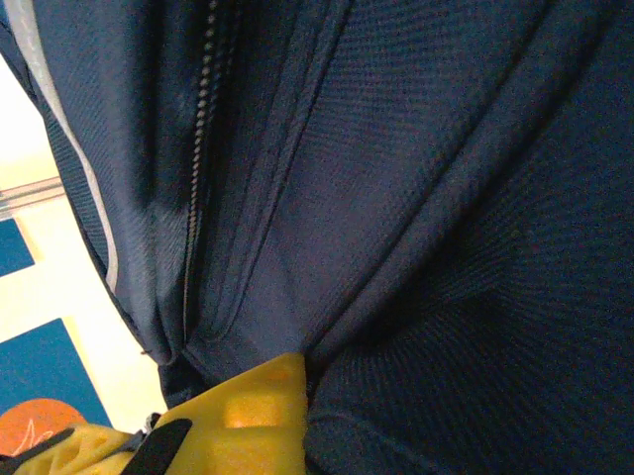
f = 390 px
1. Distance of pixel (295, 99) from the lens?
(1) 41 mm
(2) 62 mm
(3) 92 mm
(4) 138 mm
3
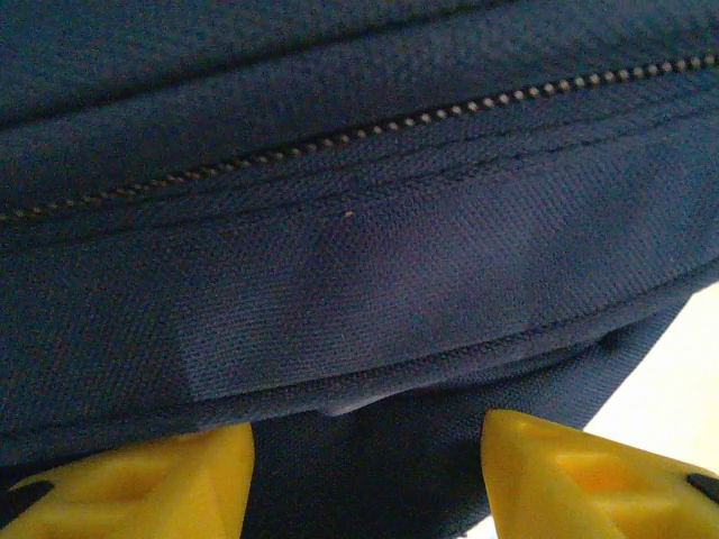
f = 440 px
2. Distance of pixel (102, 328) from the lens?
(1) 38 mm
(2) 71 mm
2
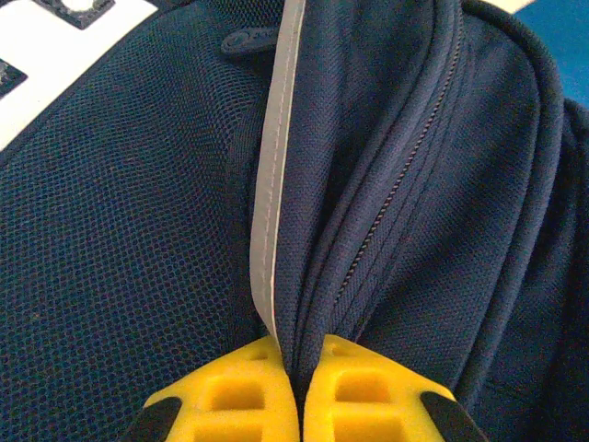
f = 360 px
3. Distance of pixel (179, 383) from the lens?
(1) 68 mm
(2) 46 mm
1
